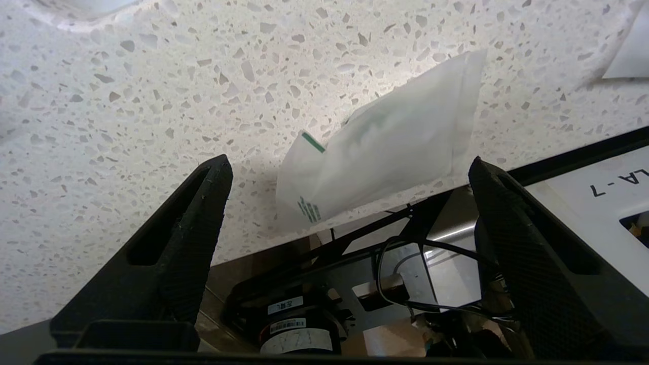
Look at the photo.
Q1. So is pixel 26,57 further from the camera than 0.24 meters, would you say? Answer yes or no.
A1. No.

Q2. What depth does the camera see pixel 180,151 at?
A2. 14.2 centimeters.

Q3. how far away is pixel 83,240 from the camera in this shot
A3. 17.0 centimeters.

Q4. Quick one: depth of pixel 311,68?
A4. 12.5 centimeters.

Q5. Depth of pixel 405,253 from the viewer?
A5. 32.3 centimeters.

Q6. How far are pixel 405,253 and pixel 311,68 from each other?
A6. 24.1 centimeters.

